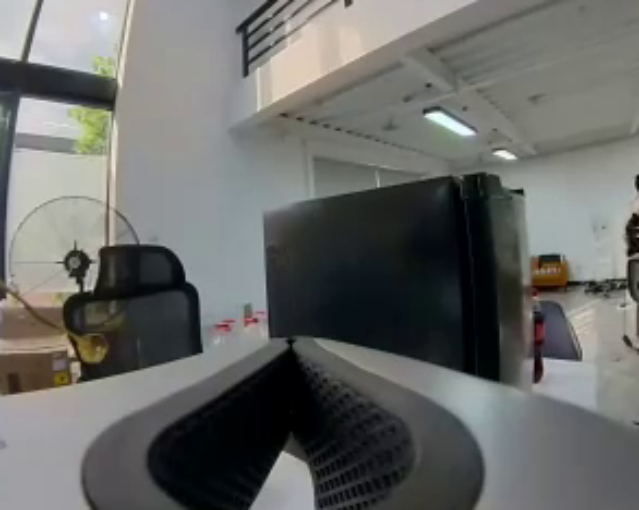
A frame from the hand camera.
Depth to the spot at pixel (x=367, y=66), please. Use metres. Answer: ~2.13 m
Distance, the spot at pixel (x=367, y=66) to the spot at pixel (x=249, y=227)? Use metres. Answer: ~2.02 m
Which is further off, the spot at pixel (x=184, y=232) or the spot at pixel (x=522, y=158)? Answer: the spot at pixel (x=522, y=158)
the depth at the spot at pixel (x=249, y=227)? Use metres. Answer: ~3.42 m
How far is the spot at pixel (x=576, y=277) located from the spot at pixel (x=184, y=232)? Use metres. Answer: ~6.11 m
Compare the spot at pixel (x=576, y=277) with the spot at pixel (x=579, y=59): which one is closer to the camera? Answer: the spot at pixel (x=579, y=59)
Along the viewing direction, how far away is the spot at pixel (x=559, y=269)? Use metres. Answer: ~5.20 m
